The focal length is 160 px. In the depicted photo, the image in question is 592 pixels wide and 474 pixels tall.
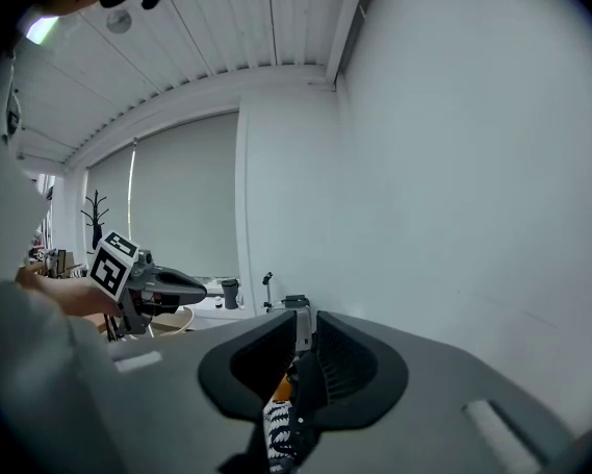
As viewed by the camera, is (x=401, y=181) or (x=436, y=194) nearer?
(x=436, y=194)

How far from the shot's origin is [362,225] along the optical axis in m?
1.18

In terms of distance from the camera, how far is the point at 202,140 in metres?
1.57

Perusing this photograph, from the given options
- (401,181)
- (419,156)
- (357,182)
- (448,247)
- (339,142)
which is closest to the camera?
(448,247)

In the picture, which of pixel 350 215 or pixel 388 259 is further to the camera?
pixel 350 215

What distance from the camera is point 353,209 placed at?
1.36m

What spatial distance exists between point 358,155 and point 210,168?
5.019 ft

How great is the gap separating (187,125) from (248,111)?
90.5 cm

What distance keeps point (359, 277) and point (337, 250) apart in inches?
12.49

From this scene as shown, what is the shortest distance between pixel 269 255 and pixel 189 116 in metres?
2.02

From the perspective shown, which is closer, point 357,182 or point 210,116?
point 357,182

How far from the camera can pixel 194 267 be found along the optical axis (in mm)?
1651

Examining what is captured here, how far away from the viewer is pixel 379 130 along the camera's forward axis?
2.660 feet

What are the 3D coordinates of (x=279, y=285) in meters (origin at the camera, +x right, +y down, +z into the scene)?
(-0.161, 0.462, 1.447)

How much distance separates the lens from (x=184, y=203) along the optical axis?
5.293ft

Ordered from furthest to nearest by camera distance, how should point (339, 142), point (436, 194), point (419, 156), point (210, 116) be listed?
point (210, 116) → point (339, 142) → point (419, 156) → point (436, 194)

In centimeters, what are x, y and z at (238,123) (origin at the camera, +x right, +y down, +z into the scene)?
(-60.8, -116.9, 139.3)

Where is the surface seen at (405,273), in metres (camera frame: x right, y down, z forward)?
(0.546, 0.184, 0.671)

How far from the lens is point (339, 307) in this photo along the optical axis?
4.736ft

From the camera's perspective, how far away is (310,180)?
1.40 metres

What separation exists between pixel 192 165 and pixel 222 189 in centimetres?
52.4

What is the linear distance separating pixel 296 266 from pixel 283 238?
11.16 inches

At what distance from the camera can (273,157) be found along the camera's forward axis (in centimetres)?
139.9
